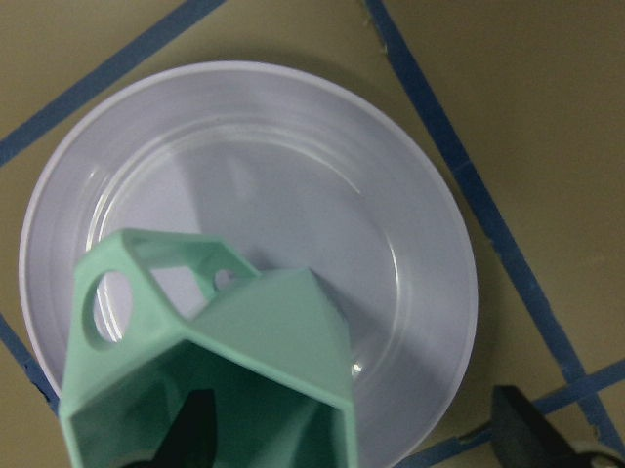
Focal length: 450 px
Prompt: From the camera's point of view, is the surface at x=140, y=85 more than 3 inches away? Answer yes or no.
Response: Yes

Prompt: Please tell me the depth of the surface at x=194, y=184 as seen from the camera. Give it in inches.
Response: About 8.2 inches

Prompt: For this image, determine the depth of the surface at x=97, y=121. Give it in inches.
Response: About 7.4 inches

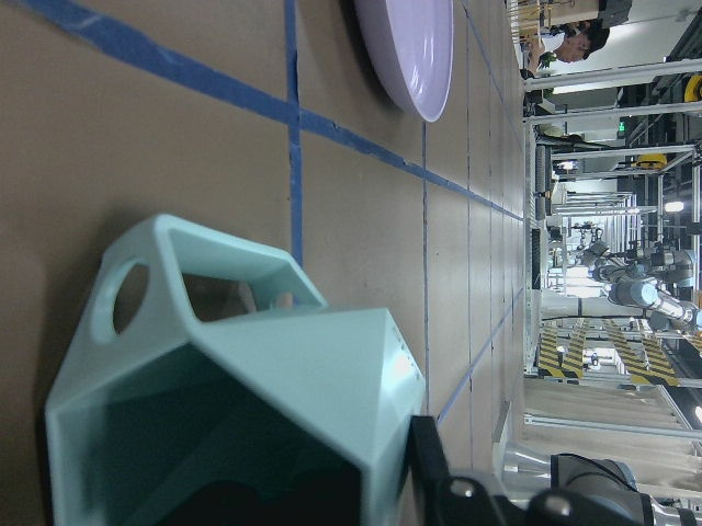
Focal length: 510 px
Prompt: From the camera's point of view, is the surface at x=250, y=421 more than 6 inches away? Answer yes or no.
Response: Yes

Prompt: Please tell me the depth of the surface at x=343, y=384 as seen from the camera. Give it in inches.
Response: About 4.7 inches

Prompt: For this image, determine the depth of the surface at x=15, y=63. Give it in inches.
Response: About 4.3 inches

